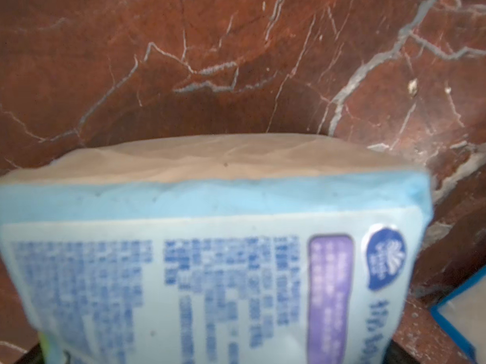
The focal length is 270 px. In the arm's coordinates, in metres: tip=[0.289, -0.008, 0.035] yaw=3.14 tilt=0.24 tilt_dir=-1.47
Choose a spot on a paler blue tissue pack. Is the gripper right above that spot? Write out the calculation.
Paler blue tissue pack: pixel (210, 262)
Going straight down, the gripper lands at: (222, 288)
Error right in the picture ≈ 0.000 m
Error up in the picture ≈ 0.045 m
Picture right, in the arm's axes = (cos(yaw), sin(yaw)) = (cos(3.14), sin(3.14)) = (-1.000, 0.002)
Picture up, in the arm's axes = (-sin(yaw), cos(yaw)) = (-0.002, -1.000)
Move = error right × picture right + error up × picture up = 0.000 × (-1.000, 0.002) + 0.045 × (-0.002, -1.000) = (0.000, -0.045) m
New position = tip + move = (0.289, -0.008) + (0.000, -0.045) = (0.289, -0.053) m
Distance to move = √(0.000² + (-0.045)²) = 0.045 m
Lined up (within 0.02 m)? 0.045 ≥ 0.02, so no
